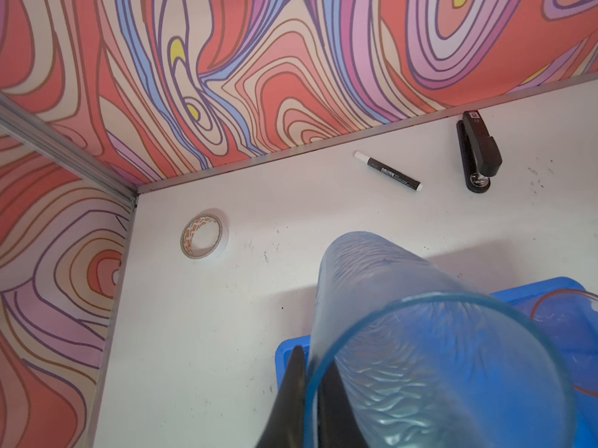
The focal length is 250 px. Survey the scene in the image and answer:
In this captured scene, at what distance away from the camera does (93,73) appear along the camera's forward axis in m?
0.42

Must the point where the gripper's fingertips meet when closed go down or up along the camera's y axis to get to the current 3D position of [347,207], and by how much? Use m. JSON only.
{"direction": "up", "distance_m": 0.079}

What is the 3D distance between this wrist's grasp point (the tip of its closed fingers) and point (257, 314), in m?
0.37

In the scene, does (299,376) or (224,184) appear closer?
(299,376)

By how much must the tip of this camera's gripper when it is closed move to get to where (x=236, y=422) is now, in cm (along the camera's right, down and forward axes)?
(-9.7, 23.0, 29.3)

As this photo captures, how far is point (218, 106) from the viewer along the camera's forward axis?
19.36 inches

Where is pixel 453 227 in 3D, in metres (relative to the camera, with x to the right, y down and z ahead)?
(0.265, 0.005, 0.418)

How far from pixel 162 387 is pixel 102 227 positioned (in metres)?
0.36

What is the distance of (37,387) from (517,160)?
0.89 meters

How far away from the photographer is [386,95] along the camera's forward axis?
0.50 m

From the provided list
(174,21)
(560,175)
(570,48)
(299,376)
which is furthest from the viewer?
(570,48)

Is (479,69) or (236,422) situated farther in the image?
(479,69)

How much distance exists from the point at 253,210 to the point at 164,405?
0.34 meters

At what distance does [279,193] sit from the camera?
1.736ft

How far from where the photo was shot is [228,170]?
23.81 inches

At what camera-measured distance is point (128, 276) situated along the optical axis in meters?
0.54

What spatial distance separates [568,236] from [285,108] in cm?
52.3

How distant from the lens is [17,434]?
403mm

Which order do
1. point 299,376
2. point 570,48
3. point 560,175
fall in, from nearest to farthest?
point 299,376 < point 560,175 < point 570,48

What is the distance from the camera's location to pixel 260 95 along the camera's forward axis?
0.48m

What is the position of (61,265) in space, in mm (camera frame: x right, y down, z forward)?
(-445, 72, 497)

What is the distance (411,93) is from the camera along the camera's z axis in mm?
498

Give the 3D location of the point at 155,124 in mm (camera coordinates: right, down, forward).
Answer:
(-286, -186, 515)

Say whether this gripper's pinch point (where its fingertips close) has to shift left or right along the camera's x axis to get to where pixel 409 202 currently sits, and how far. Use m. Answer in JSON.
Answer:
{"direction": "right", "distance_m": 0.200}

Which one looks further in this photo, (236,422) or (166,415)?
(166,415)

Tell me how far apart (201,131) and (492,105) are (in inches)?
24.00

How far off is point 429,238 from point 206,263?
41.8 centimetres
